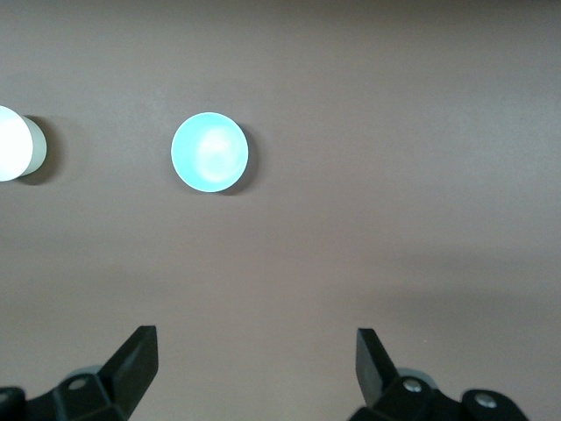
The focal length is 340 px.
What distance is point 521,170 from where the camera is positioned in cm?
52.6

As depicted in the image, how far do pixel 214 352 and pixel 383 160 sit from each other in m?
0.438

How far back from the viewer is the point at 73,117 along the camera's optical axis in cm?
57.2

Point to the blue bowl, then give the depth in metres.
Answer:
[209, 150], 0.556 metres

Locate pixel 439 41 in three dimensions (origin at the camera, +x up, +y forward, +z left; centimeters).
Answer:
(26.1, 51.5, -24.0)

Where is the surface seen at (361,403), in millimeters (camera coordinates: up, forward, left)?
(-333, 586, -137)

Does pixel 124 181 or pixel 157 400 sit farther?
pixel 157 400

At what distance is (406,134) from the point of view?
0.534 m

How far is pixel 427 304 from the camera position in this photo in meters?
0.560

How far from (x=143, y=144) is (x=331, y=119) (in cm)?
31.6

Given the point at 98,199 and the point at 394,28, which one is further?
the point at 98,199

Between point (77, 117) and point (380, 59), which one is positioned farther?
point (77, 117)

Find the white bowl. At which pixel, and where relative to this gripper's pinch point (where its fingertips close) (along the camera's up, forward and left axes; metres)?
[11,143], offset (0.170, 0.379, 0.427)

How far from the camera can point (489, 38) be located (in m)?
0.509

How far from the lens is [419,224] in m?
0.547

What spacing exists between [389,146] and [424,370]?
0.382 meters

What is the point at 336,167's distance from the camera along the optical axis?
0.548 metres

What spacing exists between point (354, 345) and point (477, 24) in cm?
54.2

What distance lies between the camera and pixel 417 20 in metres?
0.514
